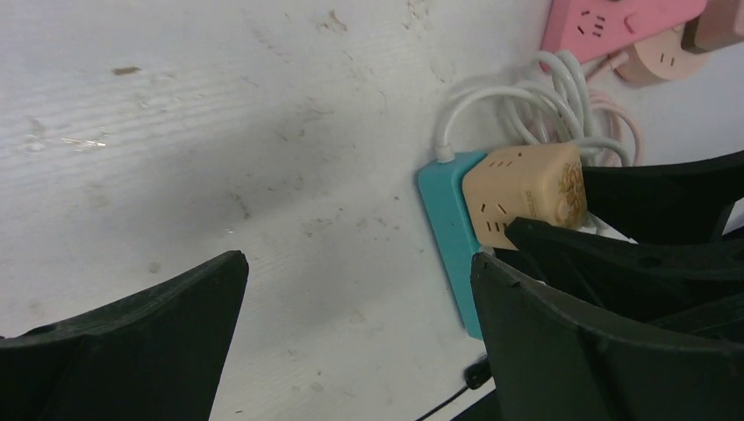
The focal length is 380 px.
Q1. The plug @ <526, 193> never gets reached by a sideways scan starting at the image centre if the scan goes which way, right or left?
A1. left

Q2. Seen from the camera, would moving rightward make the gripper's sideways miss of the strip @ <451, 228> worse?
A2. no

